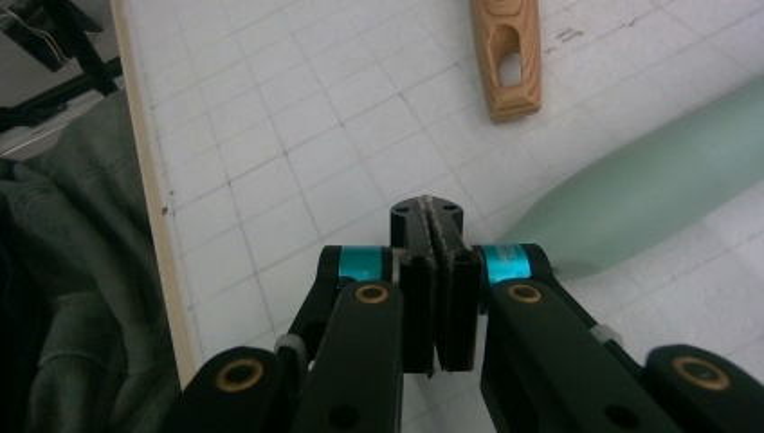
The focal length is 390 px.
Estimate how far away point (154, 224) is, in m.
0.145
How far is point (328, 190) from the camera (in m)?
0.133
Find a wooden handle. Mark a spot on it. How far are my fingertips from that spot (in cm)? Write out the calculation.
Where the fingertips would meet: at (413, 245), depth ≈ 11.2 cm
Wooden handle: at (505, 18), depth ≈ 12.5 cm
Ahead = object depth - fingertip depth = 12.5 - 11.2 = 1.3 cm
Right of the fingertips ≈ 3.1 cm
Down from the fingertips ≈ -7.2 cm
Total distance = sqrt(ahead^2 + right^2 + down^2) = sqrt(1.3^2 + 3.1^2 + (-7.2)^2) = 7.9 cm
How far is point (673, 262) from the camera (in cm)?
10.1
